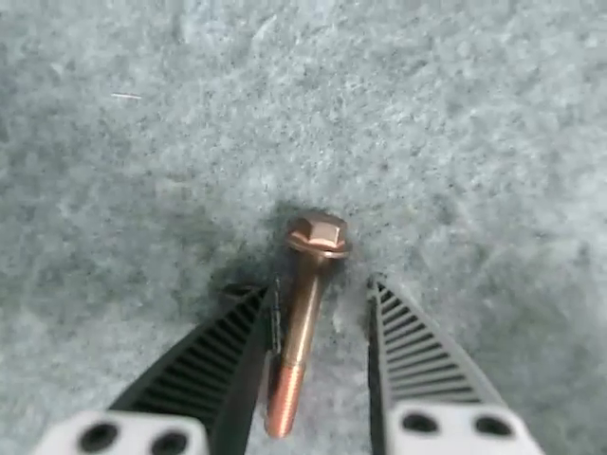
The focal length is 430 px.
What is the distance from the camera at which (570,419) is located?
0.140 meters

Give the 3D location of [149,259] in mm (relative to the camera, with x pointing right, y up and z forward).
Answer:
(-48, -10, 134)

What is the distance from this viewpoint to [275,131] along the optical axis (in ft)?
0.428

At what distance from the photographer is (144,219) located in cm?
13.3

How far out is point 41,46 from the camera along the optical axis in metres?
0.128

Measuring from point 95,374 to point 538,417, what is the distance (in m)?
0.144

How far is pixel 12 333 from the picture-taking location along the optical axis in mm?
137

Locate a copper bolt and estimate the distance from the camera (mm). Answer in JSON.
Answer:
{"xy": [318, 236], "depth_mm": 122}

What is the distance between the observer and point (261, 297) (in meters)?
0.127

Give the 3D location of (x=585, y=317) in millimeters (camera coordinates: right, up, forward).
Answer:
(90, -28, 136)

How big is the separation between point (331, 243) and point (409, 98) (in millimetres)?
50

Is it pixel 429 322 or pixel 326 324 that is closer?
pixel 429 322

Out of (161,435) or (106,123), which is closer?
(161,435)

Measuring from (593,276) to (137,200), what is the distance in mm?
145

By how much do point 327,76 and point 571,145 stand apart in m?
0.077

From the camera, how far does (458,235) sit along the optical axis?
5.26 inches

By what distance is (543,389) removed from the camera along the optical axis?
0.454ft

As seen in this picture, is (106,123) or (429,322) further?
(106,123)
